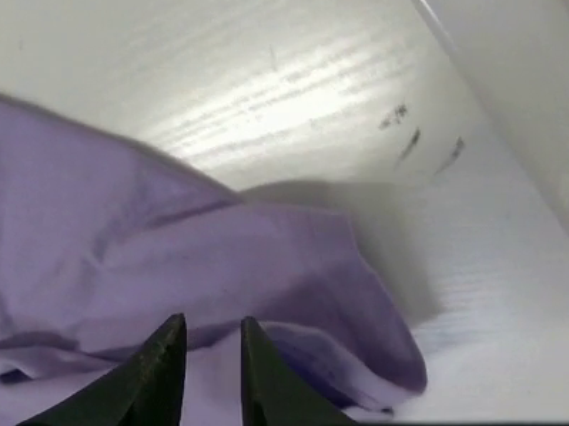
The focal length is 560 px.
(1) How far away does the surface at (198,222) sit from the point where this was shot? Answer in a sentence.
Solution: By my estimate, the surface at (198,222) is 0.219 m from the camera.
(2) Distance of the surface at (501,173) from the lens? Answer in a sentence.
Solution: Seen from the camera, the surface at (501,173) lies at a depth of 0.184 m.
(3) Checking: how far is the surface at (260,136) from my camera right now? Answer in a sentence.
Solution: Relative to the camera, the surface at (260,136) sits at a depth of 0.206 m.
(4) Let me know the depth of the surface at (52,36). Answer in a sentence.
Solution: The range from the camera to the surface at (52,36) is 0.220 m.
